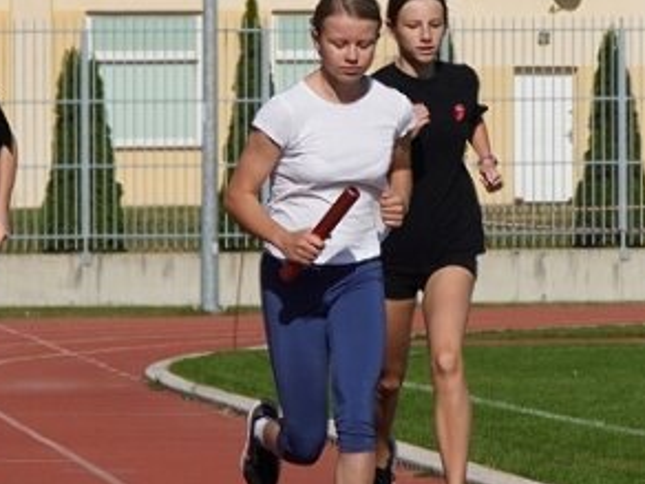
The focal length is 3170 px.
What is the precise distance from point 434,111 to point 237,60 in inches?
881

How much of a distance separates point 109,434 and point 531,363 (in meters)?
6.04

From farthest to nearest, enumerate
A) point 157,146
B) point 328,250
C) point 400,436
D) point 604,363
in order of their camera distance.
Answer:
1. point 157,146
2. point 604,363
3. point 400,436
4. point 328,250

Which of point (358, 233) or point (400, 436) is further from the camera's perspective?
point (400, 436)

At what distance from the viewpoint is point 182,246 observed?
3471 cm

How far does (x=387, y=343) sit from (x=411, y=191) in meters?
0.72

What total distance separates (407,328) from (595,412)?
6663mm

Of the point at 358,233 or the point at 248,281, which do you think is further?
the point at 248,281

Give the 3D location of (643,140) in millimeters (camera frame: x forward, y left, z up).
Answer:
(33853, -3428, 1084)

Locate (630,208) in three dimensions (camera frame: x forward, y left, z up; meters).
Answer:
(34.49, -3.35, 0.36)

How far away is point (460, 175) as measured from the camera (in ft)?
40.7

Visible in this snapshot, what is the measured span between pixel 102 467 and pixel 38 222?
59.6 feet

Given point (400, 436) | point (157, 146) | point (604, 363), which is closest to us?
point (400, 436)

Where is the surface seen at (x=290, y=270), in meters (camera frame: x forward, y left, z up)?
(10.83, 0.11, -0.10)

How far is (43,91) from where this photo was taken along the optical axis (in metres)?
34.4

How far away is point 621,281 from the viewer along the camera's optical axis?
34685mm

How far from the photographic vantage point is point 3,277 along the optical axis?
34.4 meters

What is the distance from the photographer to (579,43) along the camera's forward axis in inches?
1389

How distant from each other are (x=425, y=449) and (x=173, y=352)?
10814 millimetres

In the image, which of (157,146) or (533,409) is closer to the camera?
(533,409)

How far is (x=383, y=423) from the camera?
40.7 feet

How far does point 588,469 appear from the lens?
1518 centimetres

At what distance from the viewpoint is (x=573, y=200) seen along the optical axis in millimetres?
34514
